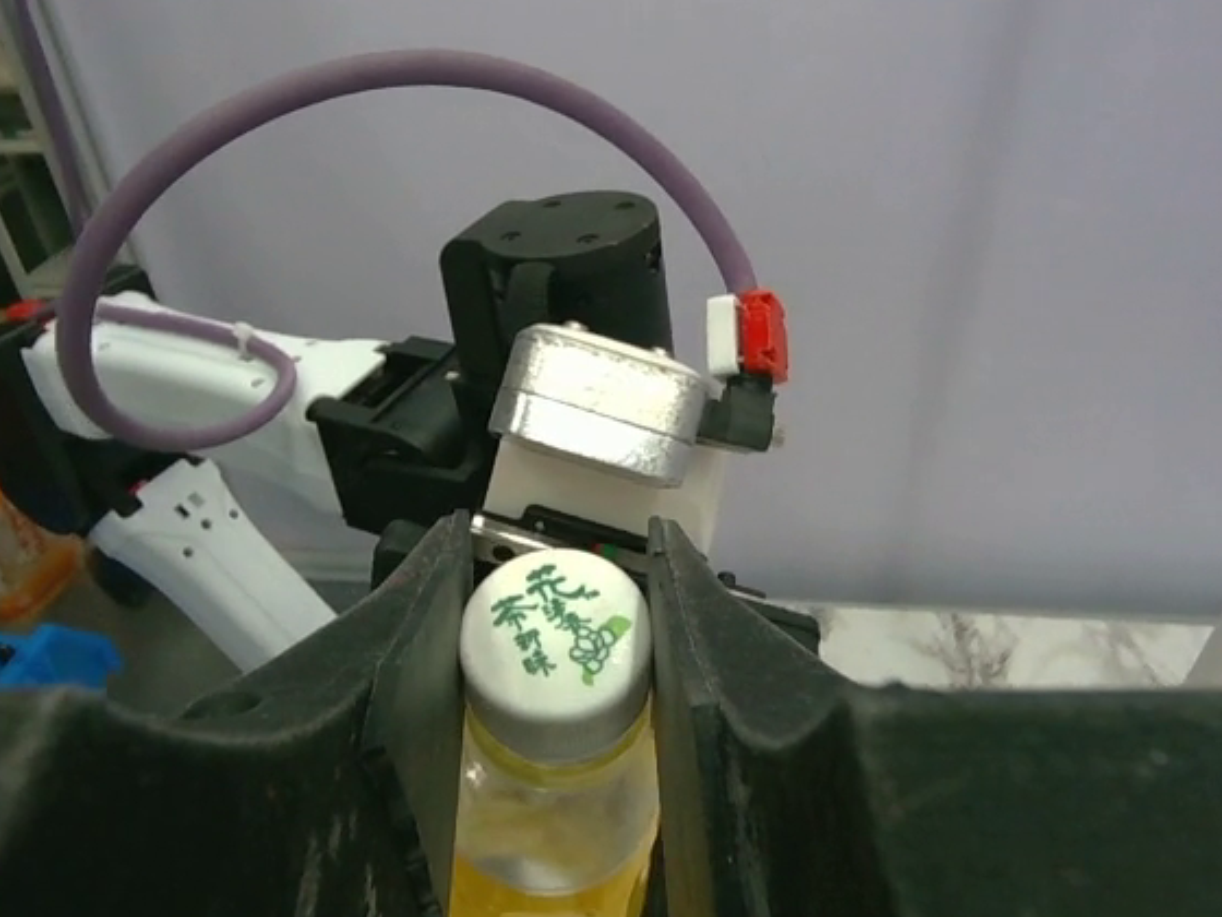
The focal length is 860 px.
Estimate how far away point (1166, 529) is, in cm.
74.1
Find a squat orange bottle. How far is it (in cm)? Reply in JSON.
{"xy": [1, 568], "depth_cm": 74.7}
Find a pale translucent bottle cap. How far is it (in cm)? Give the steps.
Pixel: (555, 634)
Endpoints: (556, 551), (556, 763)
Span in the image = 763 - 551 = 212 px
Actual span ≈ 2.9 cm
Depth = focal length · actual span / span in the image = 860 · 2.9 / 212 = 11.8 cm
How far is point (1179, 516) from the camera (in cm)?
73.2
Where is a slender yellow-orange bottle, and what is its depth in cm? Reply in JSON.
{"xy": [559, 787], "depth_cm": 12.2}
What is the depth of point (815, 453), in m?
0.719
